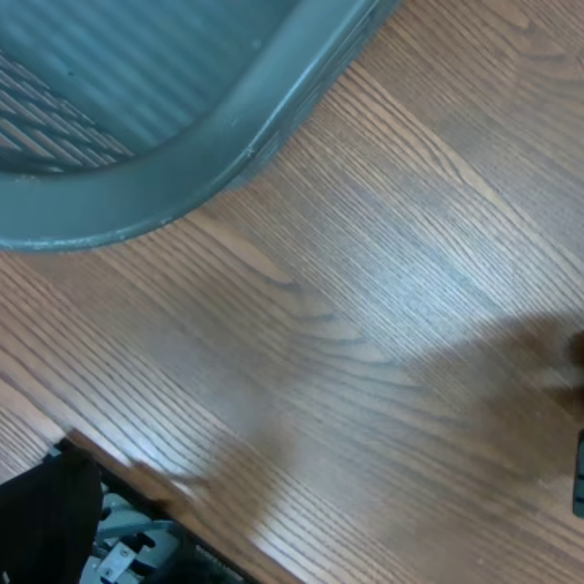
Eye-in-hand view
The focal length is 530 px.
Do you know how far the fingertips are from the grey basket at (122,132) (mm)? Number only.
379
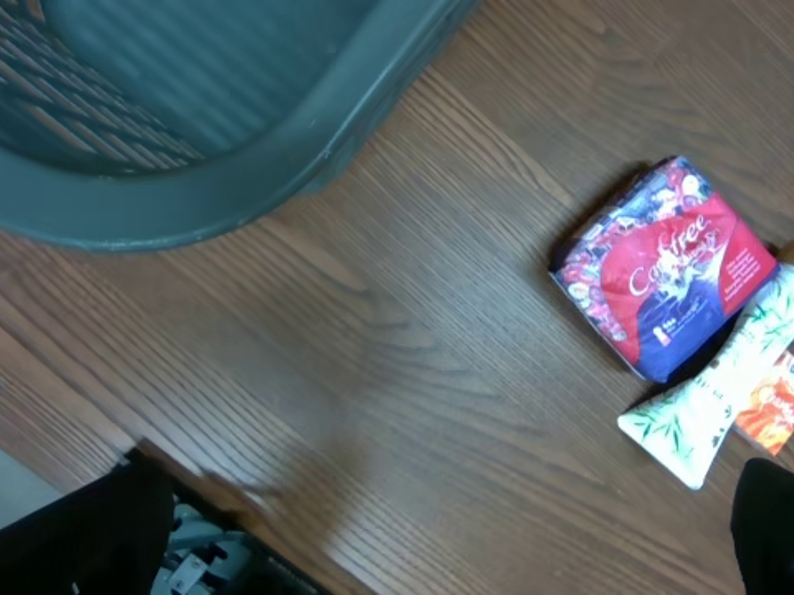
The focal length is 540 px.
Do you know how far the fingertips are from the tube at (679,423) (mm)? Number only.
361
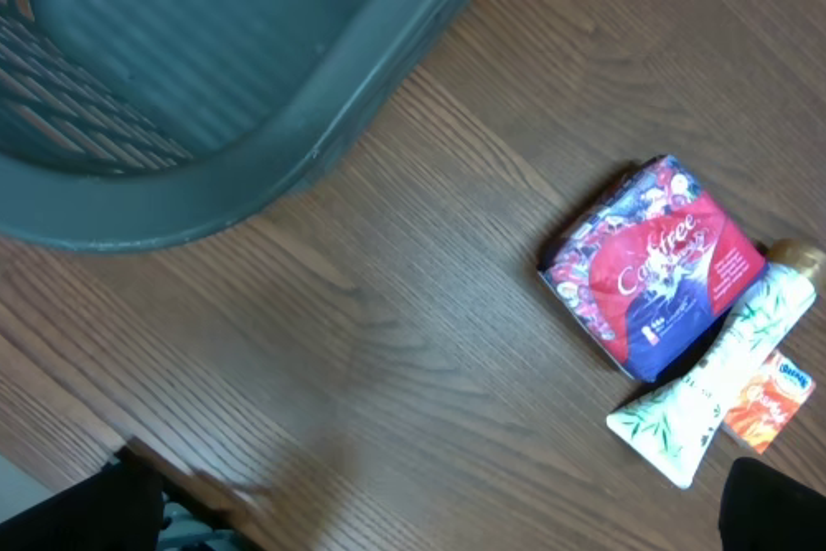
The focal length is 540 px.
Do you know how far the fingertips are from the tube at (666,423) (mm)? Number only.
360
